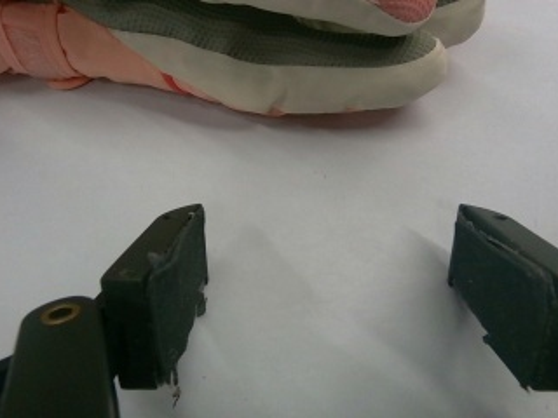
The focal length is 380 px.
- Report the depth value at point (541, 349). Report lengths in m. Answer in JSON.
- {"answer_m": 0.061}
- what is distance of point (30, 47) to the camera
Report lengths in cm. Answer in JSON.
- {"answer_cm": 13.0}
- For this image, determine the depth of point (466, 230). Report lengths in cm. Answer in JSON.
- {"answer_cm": 8.2}
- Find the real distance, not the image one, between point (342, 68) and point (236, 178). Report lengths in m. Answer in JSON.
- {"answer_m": 0.047}
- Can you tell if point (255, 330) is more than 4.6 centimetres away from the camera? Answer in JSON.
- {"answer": true}
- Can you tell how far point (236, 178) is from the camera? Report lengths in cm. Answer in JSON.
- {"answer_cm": 12.4}
